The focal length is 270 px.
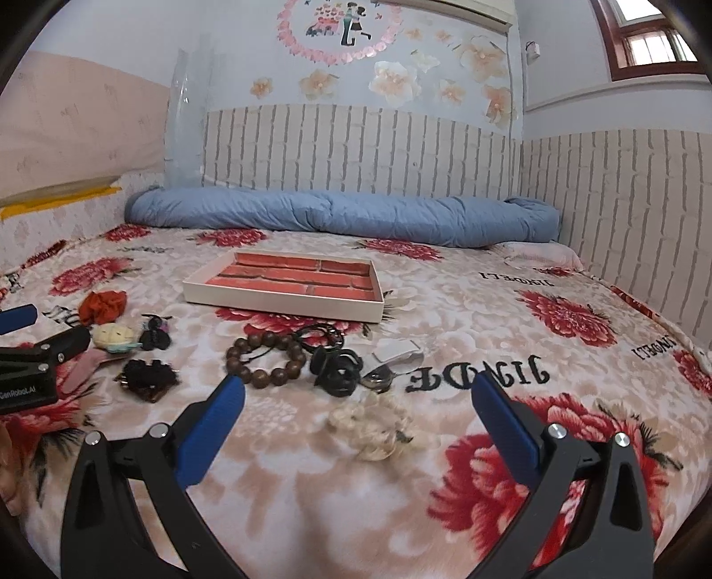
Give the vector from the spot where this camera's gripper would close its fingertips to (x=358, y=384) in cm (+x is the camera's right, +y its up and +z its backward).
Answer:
(0.0, -6.1, -15.3)

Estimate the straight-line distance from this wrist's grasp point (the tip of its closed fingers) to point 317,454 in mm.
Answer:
106

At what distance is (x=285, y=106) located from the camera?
1174 millimetres

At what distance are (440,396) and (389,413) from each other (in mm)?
80

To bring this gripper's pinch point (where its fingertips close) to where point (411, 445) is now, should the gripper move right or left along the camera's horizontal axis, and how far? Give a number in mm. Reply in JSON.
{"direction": "right", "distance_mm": 40}

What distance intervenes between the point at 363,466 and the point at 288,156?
1.440m

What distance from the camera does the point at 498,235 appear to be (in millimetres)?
963

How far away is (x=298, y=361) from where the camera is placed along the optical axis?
29.0 cm

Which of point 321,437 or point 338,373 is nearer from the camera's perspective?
point 321,437

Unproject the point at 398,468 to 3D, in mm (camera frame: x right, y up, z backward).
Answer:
(31, -133, -175)

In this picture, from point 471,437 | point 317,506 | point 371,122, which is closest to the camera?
point 317,506

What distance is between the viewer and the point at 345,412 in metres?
0.208

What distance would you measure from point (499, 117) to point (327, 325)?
5.182 feet

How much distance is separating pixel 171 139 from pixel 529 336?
1.826 metres

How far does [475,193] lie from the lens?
1.366m

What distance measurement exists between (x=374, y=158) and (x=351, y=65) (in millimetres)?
571

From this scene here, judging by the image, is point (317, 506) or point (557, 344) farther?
point (557, 344)

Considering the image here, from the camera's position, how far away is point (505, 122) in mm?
1193

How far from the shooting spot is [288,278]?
0.545m

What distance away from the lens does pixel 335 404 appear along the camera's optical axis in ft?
0.800

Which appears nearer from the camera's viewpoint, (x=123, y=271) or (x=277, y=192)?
(x=123, y=271)

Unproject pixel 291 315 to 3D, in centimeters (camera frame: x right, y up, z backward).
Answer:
(-10.0, -3.5, -41.5)

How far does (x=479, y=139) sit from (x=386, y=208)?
0.809 metres

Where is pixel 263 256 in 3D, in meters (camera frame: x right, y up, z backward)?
(-0.216, 0.083, -0.606)

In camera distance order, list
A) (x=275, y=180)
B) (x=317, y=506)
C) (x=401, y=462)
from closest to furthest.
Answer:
1. (x=317, y=506)
2. (x=401, y=462)
3. (x=275, y=180)

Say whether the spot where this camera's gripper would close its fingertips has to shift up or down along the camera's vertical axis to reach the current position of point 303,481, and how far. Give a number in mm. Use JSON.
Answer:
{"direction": "down", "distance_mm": 95}

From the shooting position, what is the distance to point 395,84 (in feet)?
3.732
